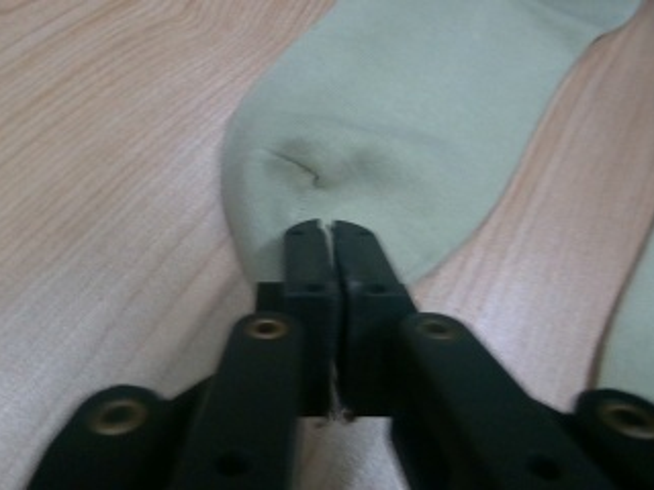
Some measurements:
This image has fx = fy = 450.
### Camera distance of the point at x=548, y=317? No need to be exact.
123 mm

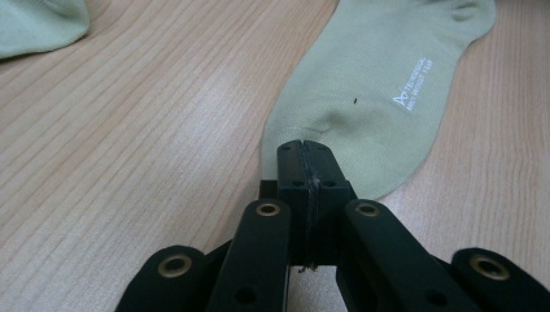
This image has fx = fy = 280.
### Camera distance of the point at x=480, y=125? No need to be exact.
137 mm

